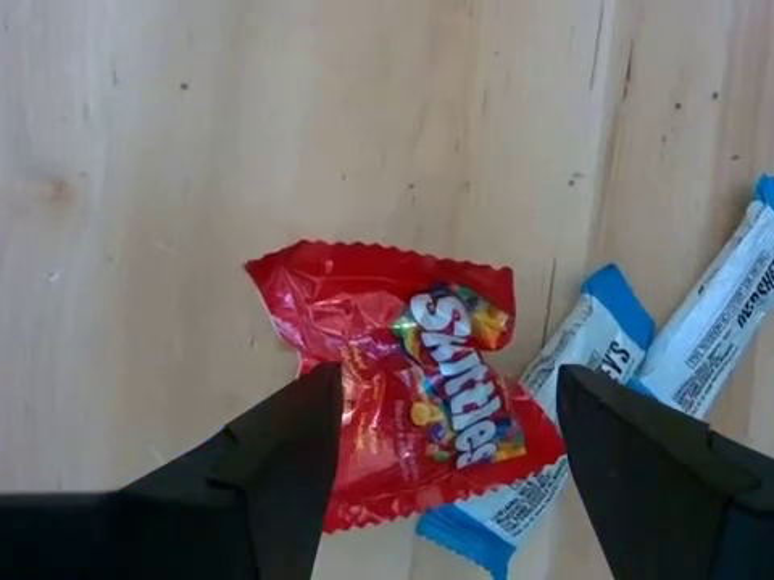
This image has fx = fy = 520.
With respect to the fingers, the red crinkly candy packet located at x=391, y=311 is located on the left.
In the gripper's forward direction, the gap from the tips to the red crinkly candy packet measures 1.2 cm.
